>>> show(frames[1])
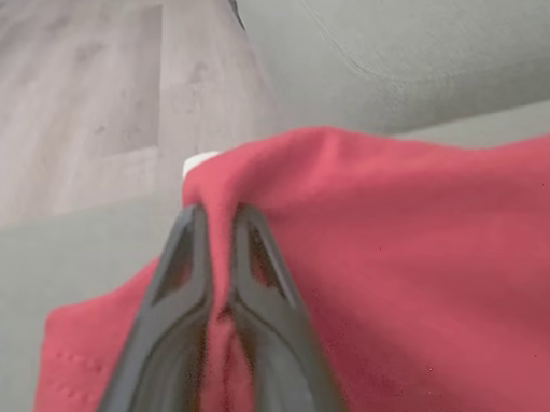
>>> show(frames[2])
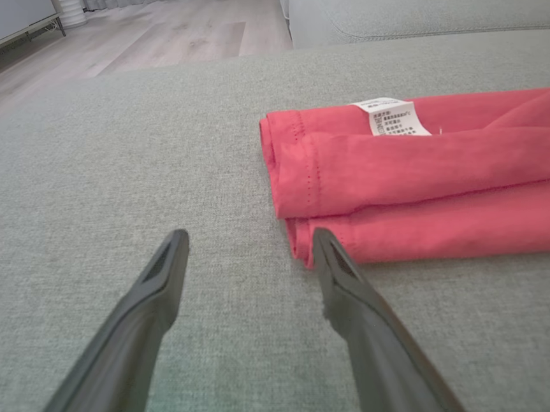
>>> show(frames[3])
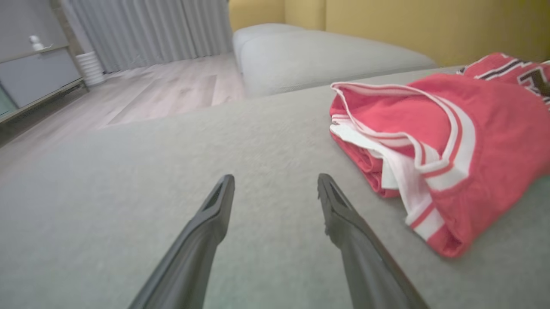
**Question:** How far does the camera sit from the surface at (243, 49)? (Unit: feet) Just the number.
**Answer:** 4

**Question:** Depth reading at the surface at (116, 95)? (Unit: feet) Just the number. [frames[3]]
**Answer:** 6

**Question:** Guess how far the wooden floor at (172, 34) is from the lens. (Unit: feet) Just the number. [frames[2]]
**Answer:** 6

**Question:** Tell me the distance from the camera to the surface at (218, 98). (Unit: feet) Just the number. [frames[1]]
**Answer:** 4

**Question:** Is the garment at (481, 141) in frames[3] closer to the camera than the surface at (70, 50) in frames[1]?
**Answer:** yes

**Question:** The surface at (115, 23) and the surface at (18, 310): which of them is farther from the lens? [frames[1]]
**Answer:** surface at (115, 23)

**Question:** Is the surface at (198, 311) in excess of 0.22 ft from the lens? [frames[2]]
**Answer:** yes

